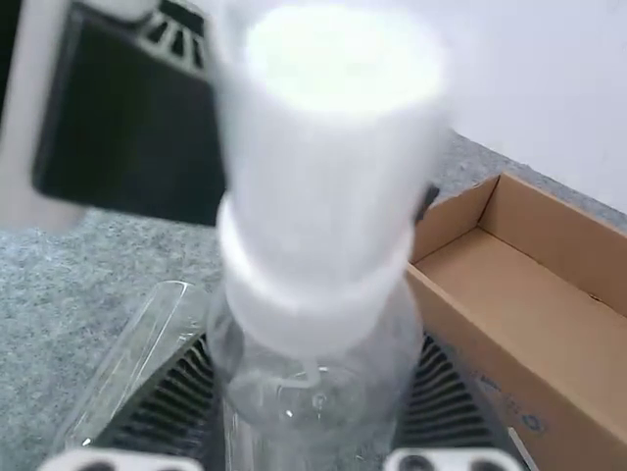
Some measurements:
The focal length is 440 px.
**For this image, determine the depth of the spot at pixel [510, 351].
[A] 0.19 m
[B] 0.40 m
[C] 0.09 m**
A

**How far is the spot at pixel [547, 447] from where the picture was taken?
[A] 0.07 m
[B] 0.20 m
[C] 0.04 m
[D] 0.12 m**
B

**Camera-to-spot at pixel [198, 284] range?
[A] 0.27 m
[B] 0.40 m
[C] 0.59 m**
A

